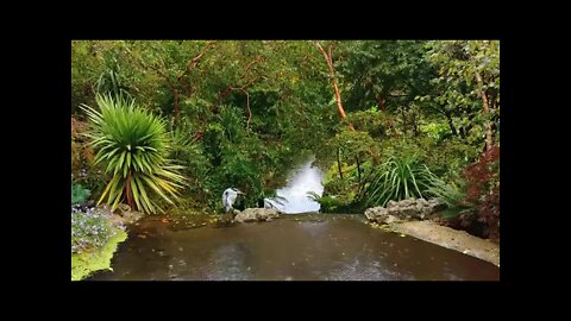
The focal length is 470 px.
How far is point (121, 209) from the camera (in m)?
5.562
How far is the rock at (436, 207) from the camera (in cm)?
520.7
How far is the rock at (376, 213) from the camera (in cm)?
539.5
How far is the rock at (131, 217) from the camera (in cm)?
549.6
